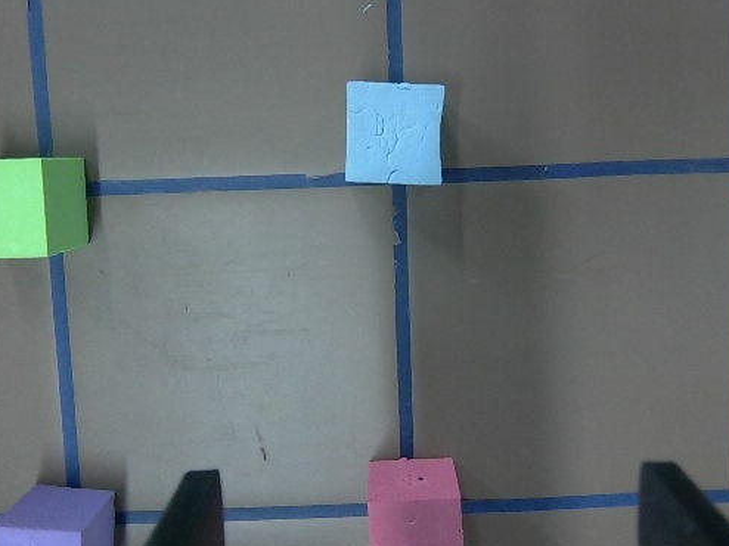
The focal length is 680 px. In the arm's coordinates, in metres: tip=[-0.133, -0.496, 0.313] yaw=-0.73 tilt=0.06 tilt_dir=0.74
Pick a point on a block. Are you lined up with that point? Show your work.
Block: pixel (393, 118)
Spot straight below the gripper: (392, 292)
Error right in the image ~ 0.001 m
Error up in the image ~ 0.113 m
Image right, in the arm's axes = (cos(yaw), sin(yaw)) = (cos(-0.73), sin(-0.73)) = (0.745, -0.667)
Image up, in the arm's axes = (-sin(yaw), cos(yaw)) = (0.667, 0.745)
Move = error right * image right + error up * image up = 0.001 * (0.745, -0.667) + 0.113 * (0.667, 0.745) = (0.076, 0.084) m
Goal = tip + move = (-0.133, -0.496) + (0.076, 0.084) = (-0.057, -0.412) m
Distance to move = sqrt(0.076**2 + 0.084**2) = 0.113 m
Lined up (within 0.02 m)? 0.113 >= 0.02, so no
